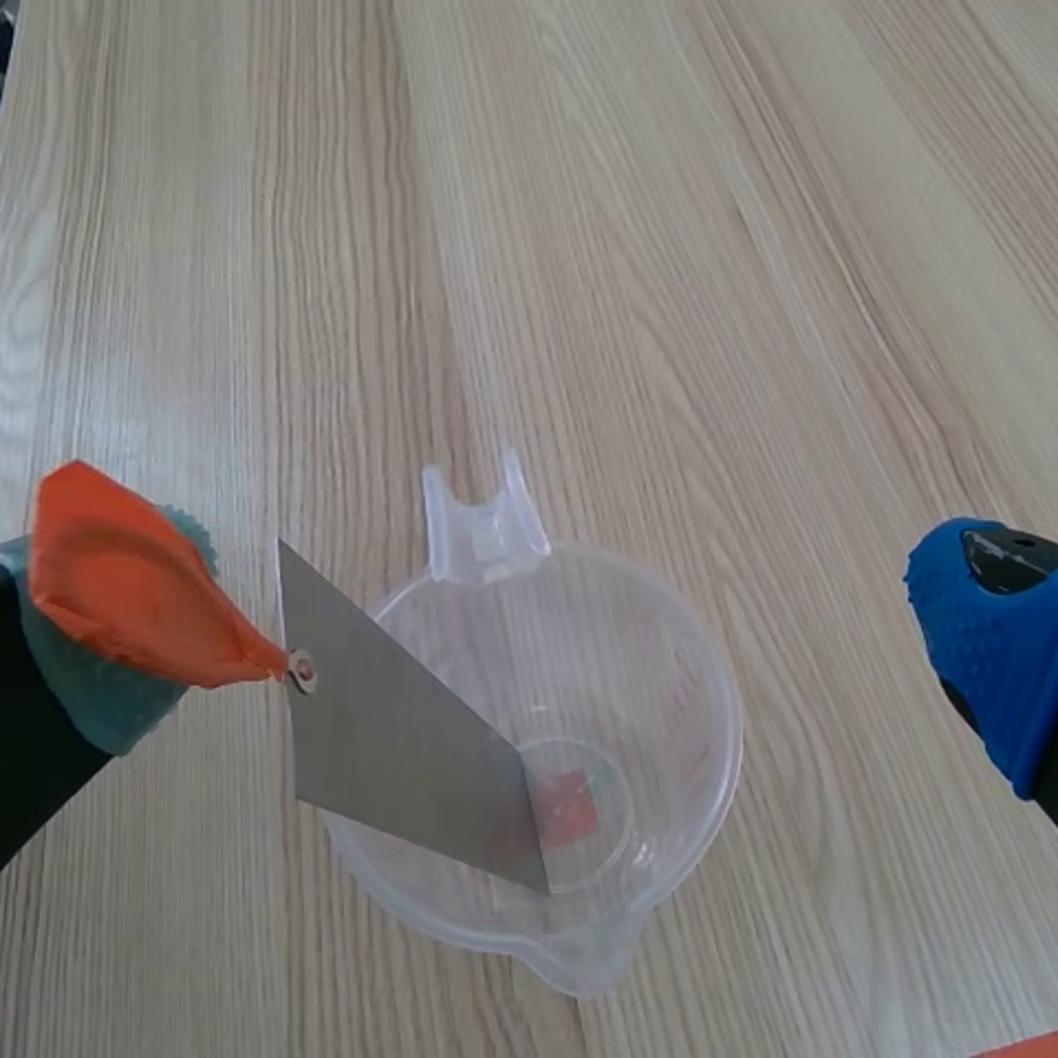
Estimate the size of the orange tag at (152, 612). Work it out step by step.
Real size ≈ 2.6 cm
Edge pixels: (38, 499), (224, 684)
Apparent size = √((224 − 38)² + (684 − 499)²) = 262 px
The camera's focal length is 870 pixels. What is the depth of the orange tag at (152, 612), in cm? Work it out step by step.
Distance = focal length × real size ÷ apparent size = 870 × 2.6 ÷ 262 = 8.6 cm
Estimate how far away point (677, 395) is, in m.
0.347
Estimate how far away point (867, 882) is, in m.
0.257
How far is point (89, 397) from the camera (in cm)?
34.1
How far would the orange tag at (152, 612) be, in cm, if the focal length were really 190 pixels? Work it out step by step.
Distance = focal length × real size ÷ apparent size = 190 × 2.6 ÷ 262 = 1.9 cm
